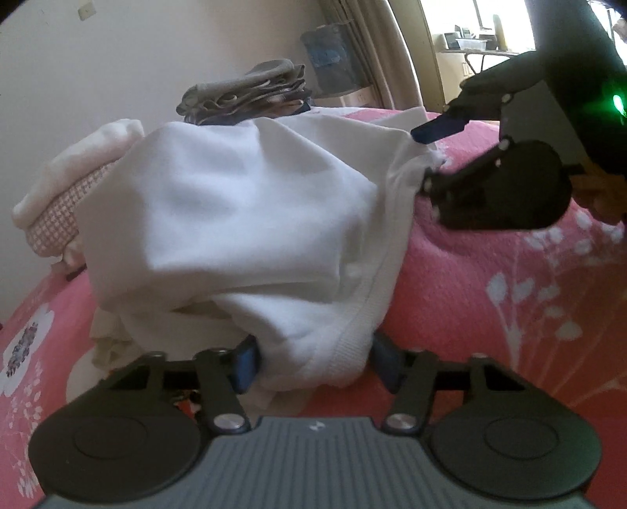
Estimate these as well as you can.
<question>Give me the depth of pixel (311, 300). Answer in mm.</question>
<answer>146 millimetres</answer>
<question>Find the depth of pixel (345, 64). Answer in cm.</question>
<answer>120.4 centimetres</answer>
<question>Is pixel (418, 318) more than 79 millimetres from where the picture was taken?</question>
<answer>yes</answer>
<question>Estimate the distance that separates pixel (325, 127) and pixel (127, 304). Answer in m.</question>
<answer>0.205 metres</answer>
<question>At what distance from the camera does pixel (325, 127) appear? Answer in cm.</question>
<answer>23.0 centimetres</answer>
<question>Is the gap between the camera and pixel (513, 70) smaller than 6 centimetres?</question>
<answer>no</answer>
